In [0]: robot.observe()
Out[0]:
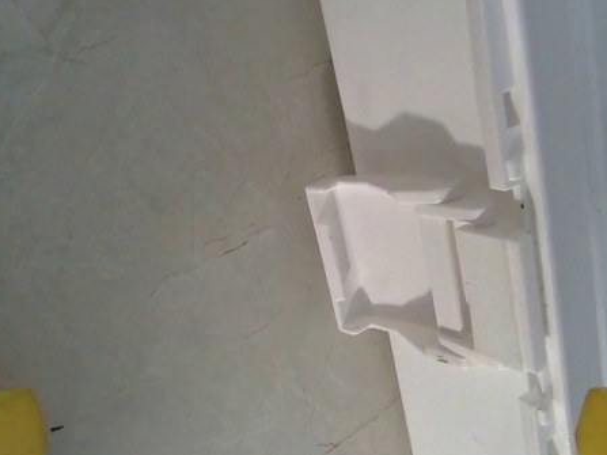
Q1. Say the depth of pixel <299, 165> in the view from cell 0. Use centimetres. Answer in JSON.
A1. {"result_cm": 16.5}

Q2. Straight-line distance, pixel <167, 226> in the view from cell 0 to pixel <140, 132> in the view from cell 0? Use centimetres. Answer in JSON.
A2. {"result_cm": 2.6}

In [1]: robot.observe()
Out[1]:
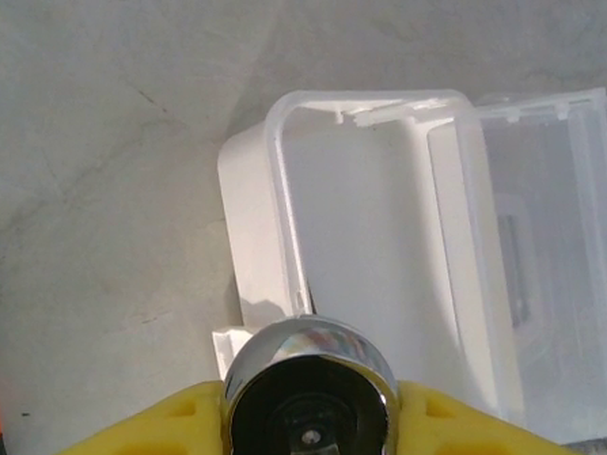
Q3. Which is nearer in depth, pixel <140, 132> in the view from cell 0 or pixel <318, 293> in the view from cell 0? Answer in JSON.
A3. {"result": "pixel <140, 132> in the view from cell 0"}

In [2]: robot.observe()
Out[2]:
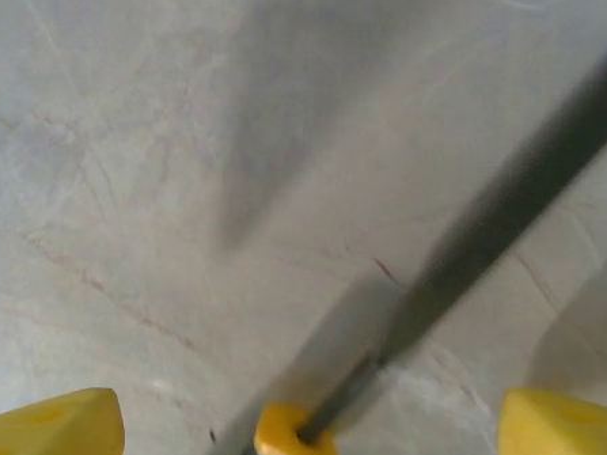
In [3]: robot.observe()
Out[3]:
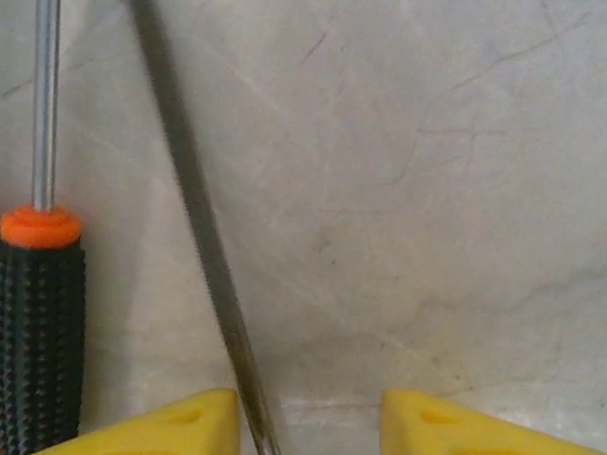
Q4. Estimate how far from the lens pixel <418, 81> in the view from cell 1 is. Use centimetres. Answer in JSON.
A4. {"result_cm": 39.8}

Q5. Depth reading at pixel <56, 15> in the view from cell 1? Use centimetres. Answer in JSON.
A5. {"result_cm": 25.3}

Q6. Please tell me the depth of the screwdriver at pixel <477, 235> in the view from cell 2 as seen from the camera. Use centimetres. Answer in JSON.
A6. {"result_cm": 8.6}

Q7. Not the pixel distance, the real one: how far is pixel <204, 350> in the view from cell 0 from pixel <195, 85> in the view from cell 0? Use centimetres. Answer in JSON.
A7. {"result_cm": 7.5}

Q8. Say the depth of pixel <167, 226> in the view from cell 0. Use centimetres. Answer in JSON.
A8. {"result_cm": 14.7}

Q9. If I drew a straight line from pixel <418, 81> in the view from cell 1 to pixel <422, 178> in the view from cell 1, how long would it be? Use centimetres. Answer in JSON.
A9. {"result_cm": 7.4}

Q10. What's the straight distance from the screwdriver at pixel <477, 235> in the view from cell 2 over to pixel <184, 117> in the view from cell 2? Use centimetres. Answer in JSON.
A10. {"result_cm": 5.1}

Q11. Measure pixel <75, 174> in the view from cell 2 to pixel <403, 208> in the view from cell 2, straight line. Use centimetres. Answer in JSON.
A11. {"result_cm": 5.8}

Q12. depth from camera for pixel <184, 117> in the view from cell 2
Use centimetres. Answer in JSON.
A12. {"result_cm": 8.8}

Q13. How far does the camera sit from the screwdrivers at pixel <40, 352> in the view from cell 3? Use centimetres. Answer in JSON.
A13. {"result_cm": 8.1}

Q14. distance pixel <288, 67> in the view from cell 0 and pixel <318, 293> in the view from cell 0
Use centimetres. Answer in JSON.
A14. {"result_cm": 7.2}

